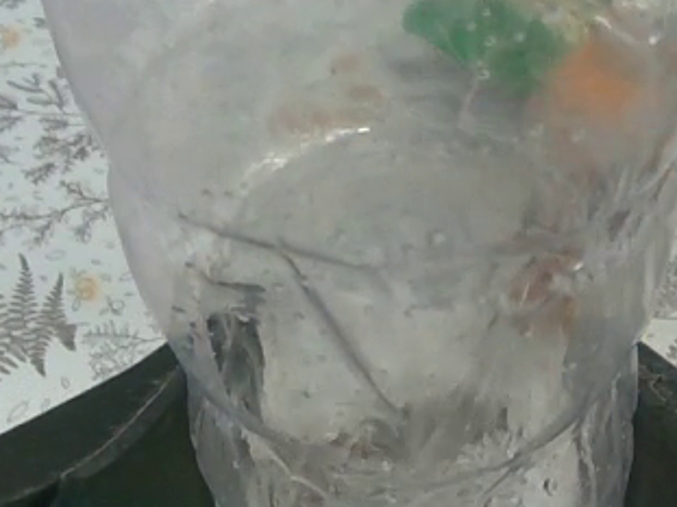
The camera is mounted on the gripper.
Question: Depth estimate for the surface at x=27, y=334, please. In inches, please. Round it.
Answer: Depth: 19 inches.

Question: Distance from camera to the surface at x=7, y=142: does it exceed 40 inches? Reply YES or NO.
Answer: NO

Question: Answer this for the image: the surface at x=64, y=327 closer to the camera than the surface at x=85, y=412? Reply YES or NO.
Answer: NO

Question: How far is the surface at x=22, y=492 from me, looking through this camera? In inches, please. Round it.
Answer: It's roughly 3 inches from the lens.

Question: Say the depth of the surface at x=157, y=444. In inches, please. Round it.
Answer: I'd say 4 inches.

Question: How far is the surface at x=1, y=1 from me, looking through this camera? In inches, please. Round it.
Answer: Looks like 24 inches.

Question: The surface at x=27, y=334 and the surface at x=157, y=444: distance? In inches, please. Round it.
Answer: roughly 16 inches

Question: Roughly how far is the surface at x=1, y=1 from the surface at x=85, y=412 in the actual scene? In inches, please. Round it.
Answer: Straight line: 23 inches.

